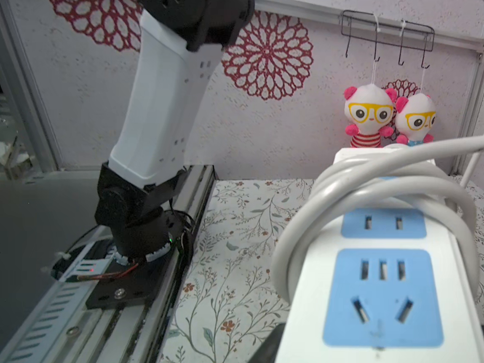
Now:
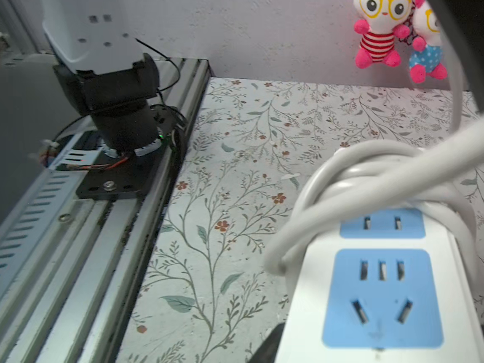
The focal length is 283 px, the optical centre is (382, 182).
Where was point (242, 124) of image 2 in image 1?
[246, 222]
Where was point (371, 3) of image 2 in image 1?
[359, 112]
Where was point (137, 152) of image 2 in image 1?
[148, 257]
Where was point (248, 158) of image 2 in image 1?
[252, 255]
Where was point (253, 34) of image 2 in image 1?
[256, 141]
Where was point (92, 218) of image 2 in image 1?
[99, 330]
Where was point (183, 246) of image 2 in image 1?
[189, 351]
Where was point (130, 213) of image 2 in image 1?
[137, 320]
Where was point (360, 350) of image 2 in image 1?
moved
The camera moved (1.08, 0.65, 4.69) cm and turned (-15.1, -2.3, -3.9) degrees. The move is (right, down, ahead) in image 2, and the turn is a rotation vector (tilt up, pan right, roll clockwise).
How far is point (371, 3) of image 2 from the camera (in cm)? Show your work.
Match in image 1: (359, 112)
Lens distortion: small, but non-square pixels can throw off triangulation
Depth: about 60.2 cm
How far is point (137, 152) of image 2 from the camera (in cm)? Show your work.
Match in image 1: (148, 257)
Lens distortion: small
Without the rotation = (148, 257) rotated by (15.1, 2.3, 3.9) degrees = (170, 165)
Shift in x = 170 - 137 = 33 px
Pixels from centre = 170 - 382 = -212 px
Depth = (focal length * move right - pixels from centre * move ahead) / shift = (283 * 1.08 - (-212) * 4.69) / 33 = (305.64 - (-994.28)) / 33 = 1299.92 / 33 = 39.4 cm
